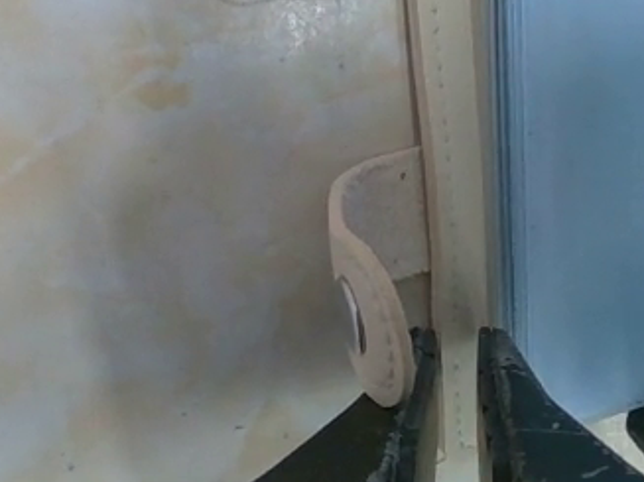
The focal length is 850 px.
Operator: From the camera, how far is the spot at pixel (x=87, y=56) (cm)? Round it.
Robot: 12cm.
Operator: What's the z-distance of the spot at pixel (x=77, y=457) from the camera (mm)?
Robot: Maybe 132mm.
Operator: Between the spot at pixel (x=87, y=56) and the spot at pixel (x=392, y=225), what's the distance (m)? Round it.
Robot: 0.05m
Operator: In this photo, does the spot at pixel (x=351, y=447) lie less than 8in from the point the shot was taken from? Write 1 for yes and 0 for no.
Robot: 1
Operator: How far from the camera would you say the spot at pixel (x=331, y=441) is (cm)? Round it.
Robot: Approximately 10cm.
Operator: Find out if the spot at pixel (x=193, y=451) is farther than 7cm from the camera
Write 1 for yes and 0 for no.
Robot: 1
